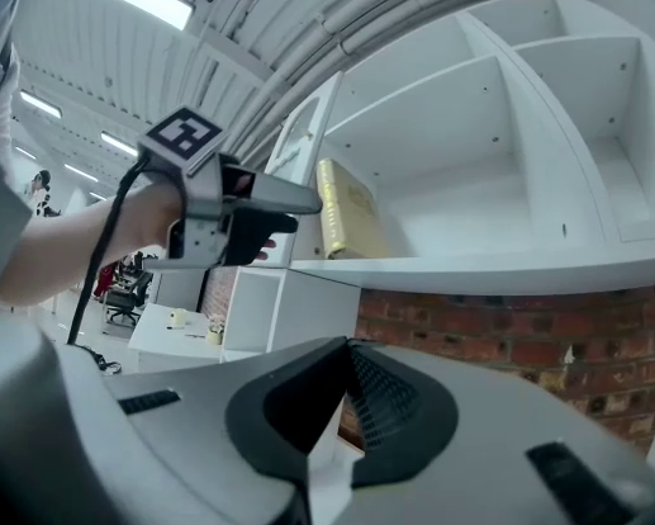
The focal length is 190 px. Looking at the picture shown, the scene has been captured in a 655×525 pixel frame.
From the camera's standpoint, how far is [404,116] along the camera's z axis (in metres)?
0.29

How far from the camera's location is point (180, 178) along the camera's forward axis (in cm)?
13.2

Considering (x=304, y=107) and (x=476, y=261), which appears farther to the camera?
(x=304, y=107)

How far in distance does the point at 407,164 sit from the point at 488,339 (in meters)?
0.46

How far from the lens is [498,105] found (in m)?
0.20

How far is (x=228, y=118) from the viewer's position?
5.878 feet

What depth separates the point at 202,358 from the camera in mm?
946

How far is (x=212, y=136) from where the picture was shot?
0.14 m

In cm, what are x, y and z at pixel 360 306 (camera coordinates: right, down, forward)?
(10.1, 13.7, 58.6)

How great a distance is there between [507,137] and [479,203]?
15.9 centimetres

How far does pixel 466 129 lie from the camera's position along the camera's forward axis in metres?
0.28

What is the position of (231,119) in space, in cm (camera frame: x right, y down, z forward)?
(-118.8, -165.6, 181.4)

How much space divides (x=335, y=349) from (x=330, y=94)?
61.3 centimetres

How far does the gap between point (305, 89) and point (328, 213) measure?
134.6 centimetres

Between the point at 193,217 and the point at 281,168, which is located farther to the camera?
the point at 281,168

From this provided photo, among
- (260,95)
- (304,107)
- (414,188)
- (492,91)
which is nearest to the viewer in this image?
(492,91)

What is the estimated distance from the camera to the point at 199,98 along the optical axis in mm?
1492

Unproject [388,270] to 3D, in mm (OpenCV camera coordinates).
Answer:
(65, 9, 198)

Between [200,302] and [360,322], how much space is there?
240.0cm

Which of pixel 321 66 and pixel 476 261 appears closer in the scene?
pixel 476 261

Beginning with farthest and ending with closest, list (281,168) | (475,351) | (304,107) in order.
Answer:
(304,107), (281,168), (475,351)

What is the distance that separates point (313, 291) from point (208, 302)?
208.3 cm

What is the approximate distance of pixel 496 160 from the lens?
30.6 centimetres
